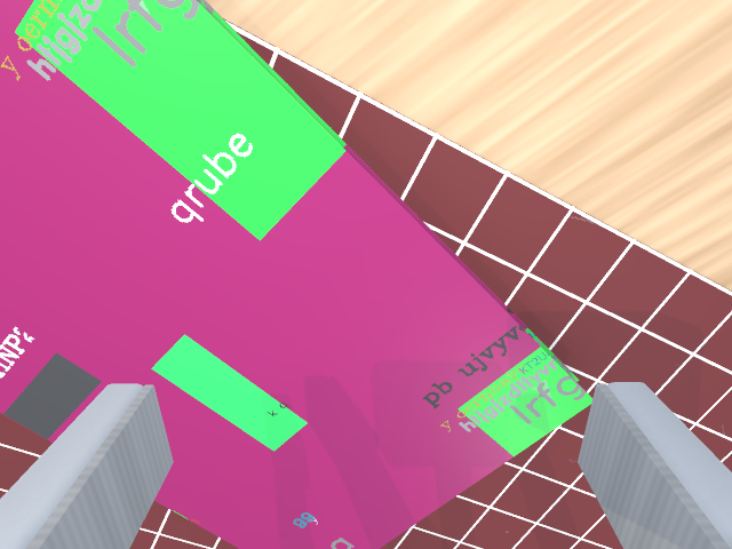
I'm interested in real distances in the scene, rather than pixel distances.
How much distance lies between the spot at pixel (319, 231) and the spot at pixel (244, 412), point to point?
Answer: I'd say 0.080 m.
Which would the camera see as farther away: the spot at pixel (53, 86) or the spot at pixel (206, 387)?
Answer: My answer is the spot at pixel (206, 387).
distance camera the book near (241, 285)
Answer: 0.152 m or so.
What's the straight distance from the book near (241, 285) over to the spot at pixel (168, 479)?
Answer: That's roughly 0.098 m.
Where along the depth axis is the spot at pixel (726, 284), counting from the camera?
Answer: Somewhere near 0.175 m.
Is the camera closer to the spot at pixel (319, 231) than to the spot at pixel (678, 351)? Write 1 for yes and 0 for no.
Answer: 1
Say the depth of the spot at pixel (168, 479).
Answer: It's about 0.188 m away.
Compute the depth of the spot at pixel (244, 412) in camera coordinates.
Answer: Roughly 0.174 m.
